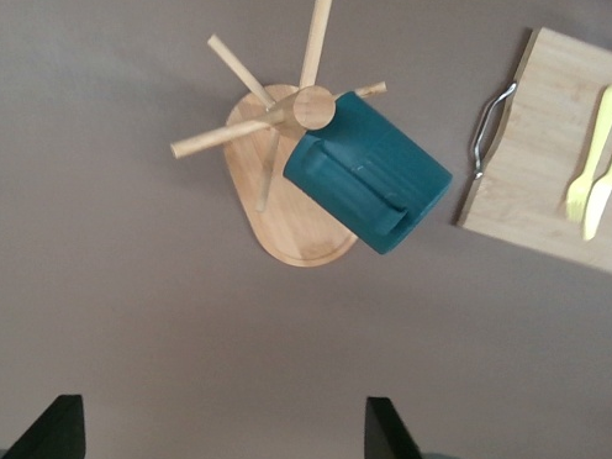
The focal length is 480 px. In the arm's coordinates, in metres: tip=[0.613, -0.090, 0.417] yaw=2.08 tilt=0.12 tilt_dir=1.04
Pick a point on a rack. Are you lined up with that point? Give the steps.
Rack: at (281, 207)
Spot straight below the gripper: (223, 229)
Offset right in the image ≈ 0.069 m
Offset up in the image ≈ 0.025 m
Image right, in the arm's axes = (cos(yaw), sin(yaw)) = (cos(2.08), sin(2.08)) = (-0.487, 0.873)
Image up, in the arm's axes = (-sin(yaw), cos(yaw)) = (-0.873, -0.487)
Move = offset right × image right + offset up × image up = 0.069 × (-0.487, 0.873) + 0.025 × (-0.873, -0.487) = (-0.055, 0.048) m
New position = tip + move = (0.613, -0.090) + (-0.055, 0.048) = (0.558, -0.042) m
Distance to move = √((-0.055)² + 0.048²) = 0.073 m
Lined up (within 0.02 m)? 0.073 ≥ 0.02, so no
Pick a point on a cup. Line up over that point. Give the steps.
Cup: at (368, 170)
Spot straight below the gripper: (223, 229)
Offset right in the image ≈ 0.097 m
Offset up in the image ≈ 0.077 m
Image right, in the arm's axes = (cos(yaw), sin(yaw)) = (cos(2.08), sin(2.08)) = (-0.487, 0.873)
Image up, in the arm's axes = (-sin(yaw), cos(yaw)) = (-0.873, -0.487)
Move = offset right × image right + offset up × image up = 0.097 × (-0.487, 0.873) + 0.077 × (-0.873, -0.487) = (-0.114, 0.047) m
New position = tip + move = (0.613, -0.090) + (-0.114, 0.047) = (0.499, -0.043) m
Distance to move = √((-0.114)² + 0.047²) = 0.123 m
Lined up before moving (within 0.02 m)? 0.123 ≥ 0.02, so no
